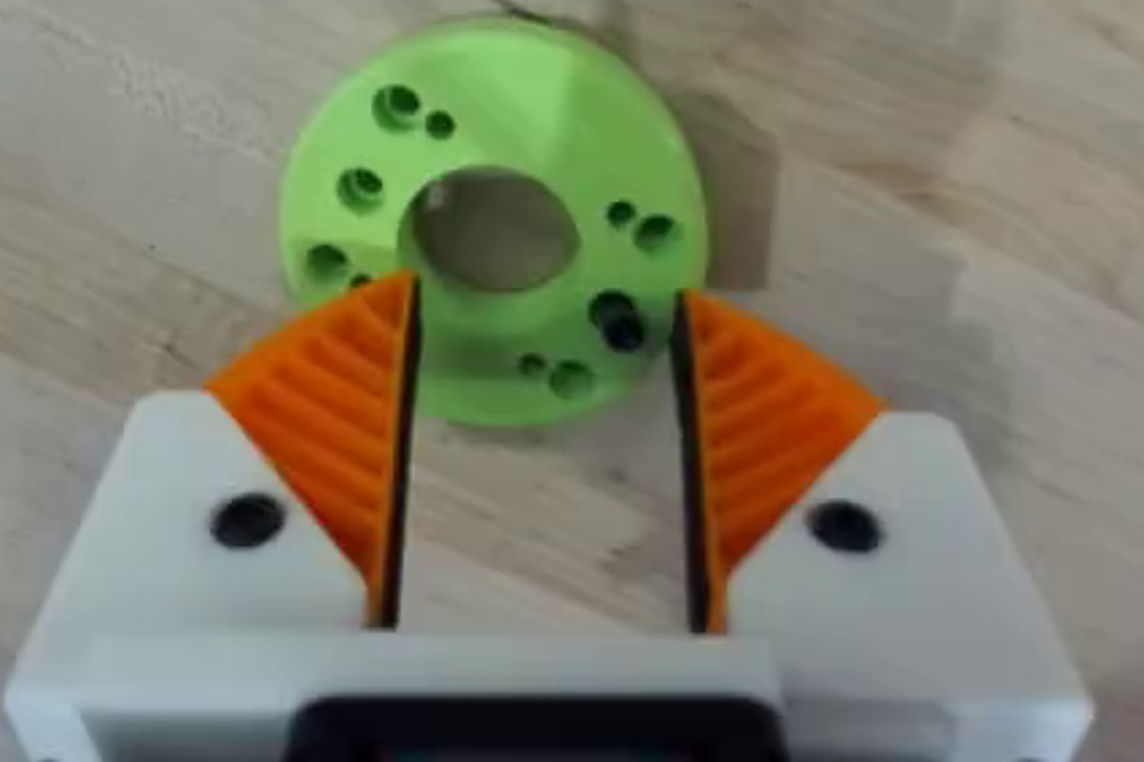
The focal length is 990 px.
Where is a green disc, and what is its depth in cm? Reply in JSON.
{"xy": [496, 92], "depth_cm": 18.9}
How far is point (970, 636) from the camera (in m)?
0.116
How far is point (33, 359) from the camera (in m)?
0.249
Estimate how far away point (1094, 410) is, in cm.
23.0
